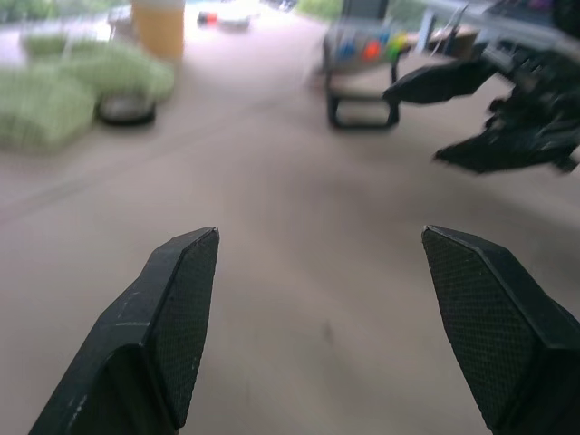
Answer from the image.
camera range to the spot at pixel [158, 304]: 0.063 meters.
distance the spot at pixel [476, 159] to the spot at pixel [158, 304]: 0.228 meters.
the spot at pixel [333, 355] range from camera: 0.184 meters.
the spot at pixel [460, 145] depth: 0.232 meters.
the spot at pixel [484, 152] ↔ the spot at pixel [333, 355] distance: 0.158 meters.
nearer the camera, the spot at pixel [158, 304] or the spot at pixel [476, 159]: The spot at pixel [158, 304].
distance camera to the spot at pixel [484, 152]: 0.226 meters.
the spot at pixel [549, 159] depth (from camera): 0.228 meters.
